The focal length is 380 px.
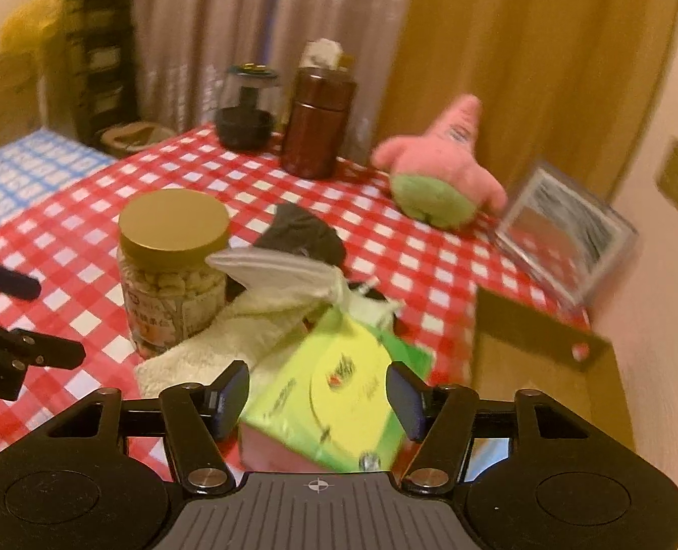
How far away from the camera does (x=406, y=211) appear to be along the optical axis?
63.9 cm

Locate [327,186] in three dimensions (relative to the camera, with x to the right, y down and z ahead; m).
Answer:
(-0.020, -0.159, 0.669)

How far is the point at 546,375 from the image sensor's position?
0.410 m

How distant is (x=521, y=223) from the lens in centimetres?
59.3

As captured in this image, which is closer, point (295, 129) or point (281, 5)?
point (295, 129)

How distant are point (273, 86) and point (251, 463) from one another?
0.664 m

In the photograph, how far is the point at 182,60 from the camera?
66.28 inches

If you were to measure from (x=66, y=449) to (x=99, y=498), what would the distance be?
0.063 ft

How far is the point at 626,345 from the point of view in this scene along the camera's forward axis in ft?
1.346

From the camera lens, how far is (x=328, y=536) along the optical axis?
0.046 meters

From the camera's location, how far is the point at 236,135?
68.0cm

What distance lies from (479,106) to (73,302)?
702 mm

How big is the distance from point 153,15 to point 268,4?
801mm

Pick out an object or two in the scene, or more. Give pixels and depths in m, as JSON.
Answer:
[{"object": "tissue pack", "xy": [344, 399], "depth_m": 0.240}, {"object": "box", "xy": [551, 369], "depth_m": 0.421}]

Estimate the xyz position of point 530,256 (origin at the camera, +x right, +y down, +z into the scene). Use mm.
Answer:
(325, -32, 582)

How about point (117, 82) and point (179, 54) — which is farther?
point (117, 82)

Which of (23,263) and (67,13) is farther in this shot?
(67,13)

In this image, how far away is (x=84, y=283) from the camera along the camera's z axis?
36.2 cm
